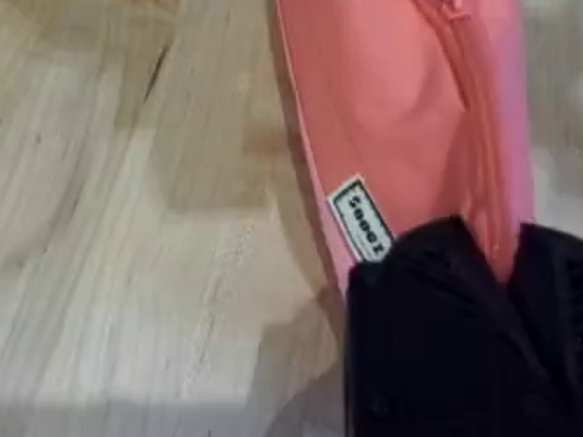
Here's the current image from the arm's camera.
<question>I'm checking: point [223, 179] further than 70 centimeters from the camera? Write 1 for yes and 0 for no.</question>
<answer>0</answer>
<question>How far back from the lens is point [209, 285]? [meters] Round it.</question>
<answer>0.25 meters</answer>
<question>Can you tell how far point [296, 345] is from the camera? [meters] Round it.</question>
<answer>0.25 meters</answer>
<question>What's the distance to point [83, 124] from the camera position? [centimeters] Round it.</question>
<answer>27 centimeters</answer>
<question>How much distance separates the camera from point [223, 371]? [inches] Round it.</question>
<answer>9 inches</answer>
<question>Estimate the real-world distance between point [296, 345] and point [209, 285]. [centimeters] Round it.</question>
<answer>4 centimeters</answer>
